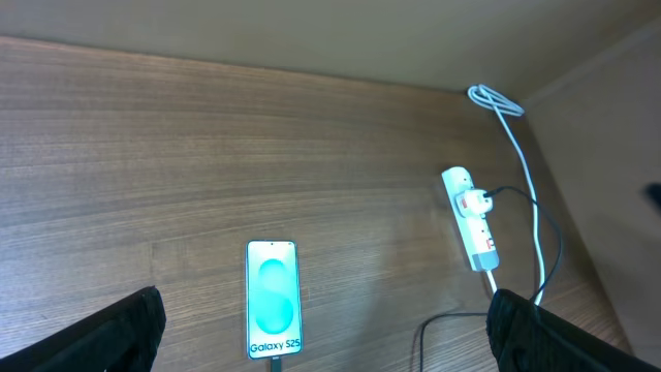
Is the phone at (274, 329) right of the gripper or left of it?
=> left
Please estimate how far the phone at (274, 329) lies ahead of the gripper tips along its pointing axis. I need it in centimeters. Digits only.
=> 22.8
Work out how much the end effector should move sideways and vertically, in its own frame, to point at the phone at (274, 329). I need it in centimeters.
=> left 7.2, down 27.4
